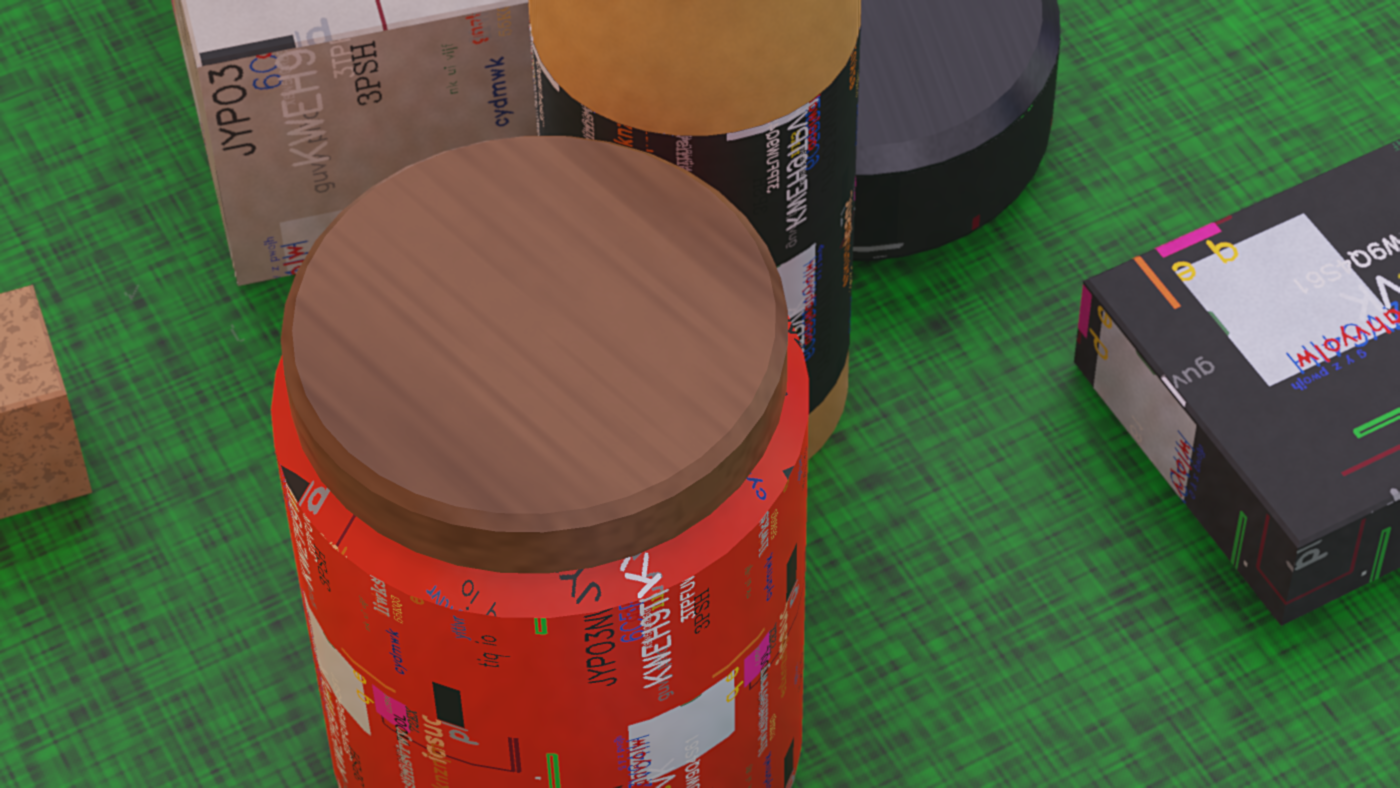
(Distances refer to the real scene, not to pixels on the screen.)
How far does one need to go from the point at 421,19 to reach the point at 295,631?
12.0 cm

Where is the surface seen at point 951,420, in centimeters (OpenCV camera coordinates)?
(5.0, 0.5, 69.2)

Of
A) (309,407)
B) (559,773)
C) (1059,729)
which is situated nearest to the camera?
(309,407)

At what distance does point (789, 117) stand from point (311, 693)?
147mm

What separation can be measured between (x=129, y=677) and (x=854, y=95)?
0.18m

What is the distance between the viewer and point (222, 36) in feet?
2.18

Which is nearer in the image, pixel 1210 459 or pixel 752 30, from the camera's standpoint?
pixel 752 30

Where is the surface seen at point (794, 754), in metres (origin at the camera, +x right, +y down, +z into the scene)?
(0.017, 0.065, 0.627)

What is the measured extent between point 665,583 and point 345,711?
8.0 centimetres

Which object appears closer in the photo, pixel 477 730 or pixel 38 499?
pixel 477 730

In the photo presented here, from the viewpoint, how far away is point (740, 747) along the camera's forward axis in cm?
59.4

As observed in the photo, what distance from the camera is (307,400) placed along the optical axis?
0.54 m

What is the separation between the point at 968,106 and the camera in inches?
27.40

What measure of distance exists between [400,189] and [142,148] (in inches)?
7.45

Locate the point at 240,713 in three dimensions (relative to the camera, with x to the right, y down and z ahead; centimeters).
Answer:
(-8.6, 6.0, 65.2)

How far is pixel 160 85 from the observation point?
2.459ft

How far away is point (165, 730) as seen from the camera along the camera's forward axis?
650 mm

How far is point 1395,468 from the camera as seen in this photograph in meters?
0.65

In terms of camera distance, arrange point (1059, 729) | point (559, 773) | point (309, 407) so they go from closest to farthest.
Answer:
point (309, 407), point (559, 773), point (1059, 729)

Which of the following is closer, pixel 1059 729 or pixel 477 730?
pixel 477 730

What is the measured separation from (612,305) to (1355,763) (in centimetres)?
18.4

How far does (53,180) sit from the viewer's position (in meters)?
0.73

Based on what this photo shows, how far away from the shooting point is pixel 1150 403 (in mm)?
673
